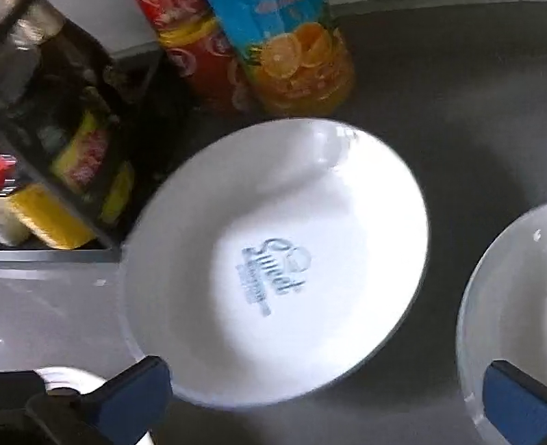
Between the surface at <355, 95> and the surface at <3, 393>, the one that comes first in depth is the surface at <3, 393>.
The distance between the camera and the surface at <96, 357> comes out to 36.1 centimetres.
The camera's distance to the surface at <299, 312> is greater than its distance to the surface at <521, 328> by 5.9 centimetres.
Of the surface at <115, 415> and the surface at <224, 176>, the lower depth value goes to the surface at <115, 415>.
